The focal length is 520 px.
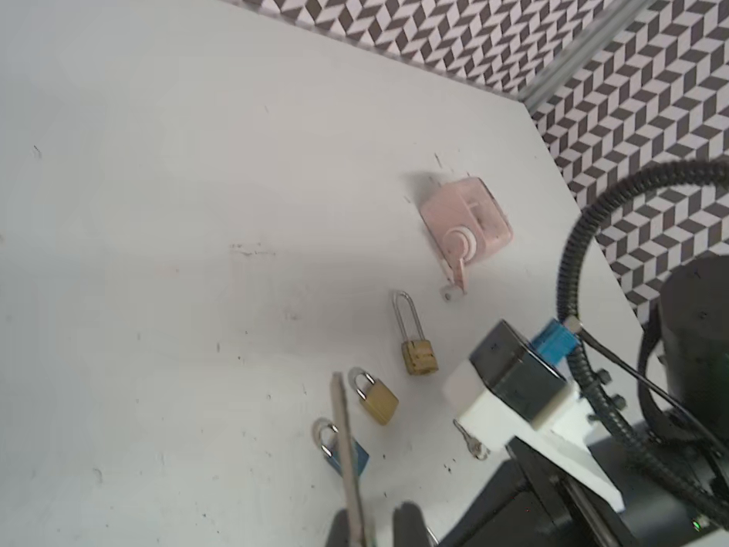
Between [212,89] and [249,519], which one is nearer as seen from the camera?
[249,519]

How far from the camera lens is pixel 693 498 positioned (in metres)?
0.241

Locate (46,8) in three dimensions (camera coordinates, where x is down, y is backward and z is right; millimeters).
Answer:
(-196, -398, -251)

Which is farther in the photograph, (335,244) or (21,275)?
(335,244)

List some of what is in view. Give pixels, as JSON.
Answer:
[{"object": "flat silver key", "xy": [350, 466]}]

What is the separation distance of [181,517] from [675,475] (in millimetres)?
253

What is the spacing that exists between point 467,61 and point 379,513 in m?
0.654

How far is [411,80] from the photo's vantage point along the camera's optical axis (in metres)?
0.696

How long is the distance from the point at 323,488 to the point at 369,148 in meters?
0.340

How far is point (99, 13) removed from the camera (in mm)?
428

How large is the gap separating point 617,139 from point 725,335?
704 millimetres

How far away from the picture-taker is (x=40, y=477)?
266mm

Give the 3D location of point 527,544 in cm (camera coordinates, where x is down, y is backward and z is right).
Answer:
(11.8, -25.2, 7.6)

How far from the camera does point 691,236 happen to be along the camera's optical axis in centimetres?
75.7

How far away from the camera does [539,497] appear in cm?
25.7

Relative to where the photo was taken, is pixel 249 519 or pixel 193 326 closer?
pixel 249 519

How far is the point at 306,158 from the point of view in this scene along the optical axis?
495 millimetres

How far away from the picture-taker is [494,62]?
2.699 ft
